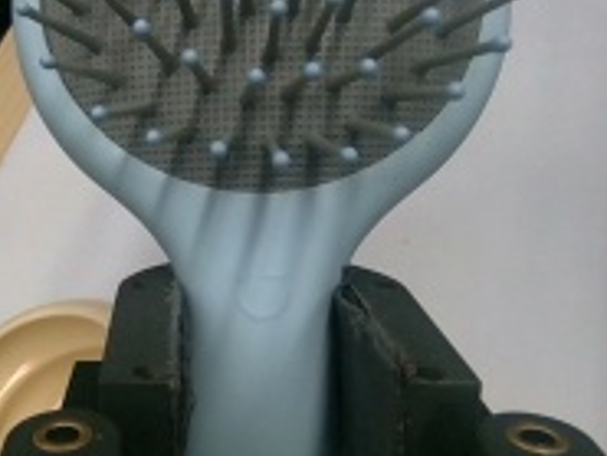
pixel [54, 221] ↔ pixel [352, 211] distance (inches) = 14.4
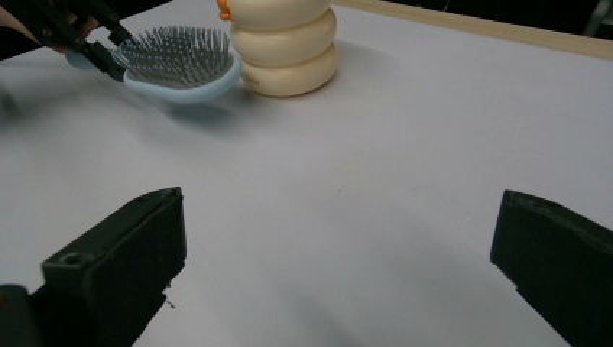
pixel [253, 328] ↔ pixel [340, 260] distance (inches) = 2.4
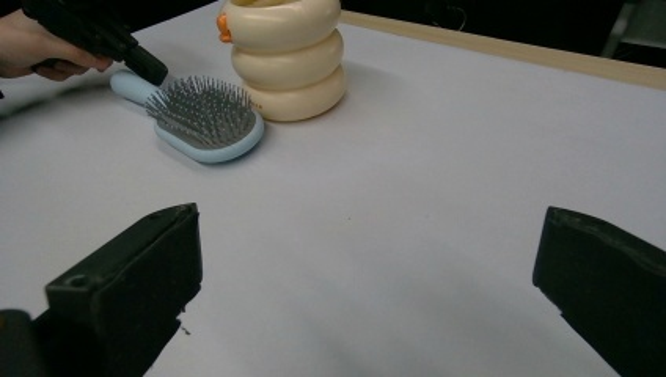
pixel [329, 173] ↔ pixel [406, 55] distance (inches) = 8.5
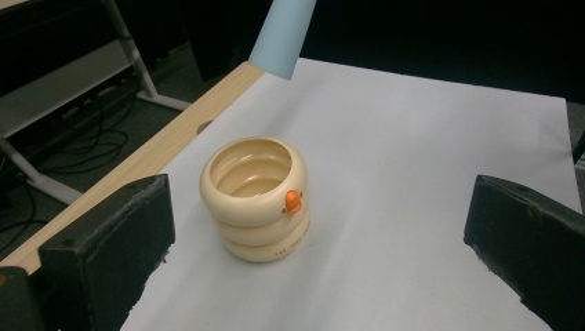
pixel [213, 202] ↔ pixel [197, 199] distance (inches) = 5.5
